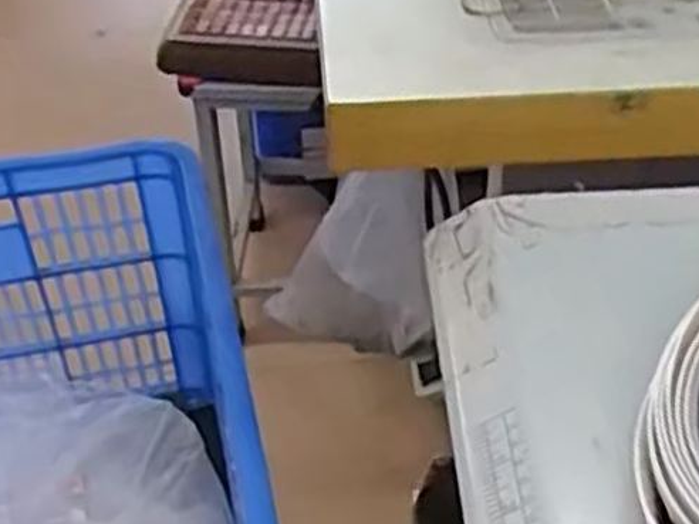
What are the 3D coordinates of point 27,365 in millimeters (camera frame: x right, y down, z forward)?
(-290, 95, 966)

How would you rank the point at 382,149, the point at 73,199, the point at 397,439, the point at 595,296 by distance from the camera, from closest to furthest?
the point at 595,296 < the point at 382,149 < the point at 73,199 < the point at 397,439

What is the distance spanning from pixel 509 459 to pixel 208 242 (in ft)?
1.808

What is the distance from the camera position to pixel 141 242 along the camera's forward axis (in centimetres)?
91.6

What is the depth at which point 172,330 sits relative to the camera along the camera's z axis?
0.991 m

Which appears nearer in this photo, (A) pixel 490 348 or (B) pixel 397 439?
(A) pixel 490 348

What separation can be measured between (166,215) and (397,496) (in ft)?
1.737

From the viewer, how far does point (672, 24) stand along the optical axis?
642 millimetres

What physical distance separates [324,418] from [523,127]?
82.6 cm

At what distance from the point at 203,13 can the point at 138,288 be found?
0.440 meters

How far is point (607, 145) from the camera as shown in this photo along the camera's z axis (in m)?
0.604

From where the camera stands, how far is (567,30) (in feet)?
2.085

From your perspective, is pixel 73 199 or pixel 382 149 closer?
pixel 382 149

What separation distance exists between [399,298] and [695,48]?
1.490 feet

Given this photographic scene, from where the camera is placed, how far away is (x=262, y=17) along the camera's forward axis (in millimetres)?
1238

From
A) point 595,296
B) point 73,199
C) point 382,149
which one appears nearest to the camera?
point 595,296

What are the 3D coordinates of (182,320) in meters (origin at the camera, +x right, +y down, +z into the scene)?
(-0.155, 0.055, 0.987)

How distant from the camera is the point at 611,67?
0.632m

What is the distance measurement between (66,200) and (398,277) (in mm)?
314

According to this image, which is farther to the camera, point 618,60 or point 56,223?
point 56,223

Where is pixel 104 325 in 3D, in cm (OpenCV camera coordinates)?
(-22.3, 6.0, 97.2)

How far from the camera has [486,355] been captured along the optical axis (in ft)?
1.620

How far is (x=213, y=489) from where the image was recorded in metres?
0.878
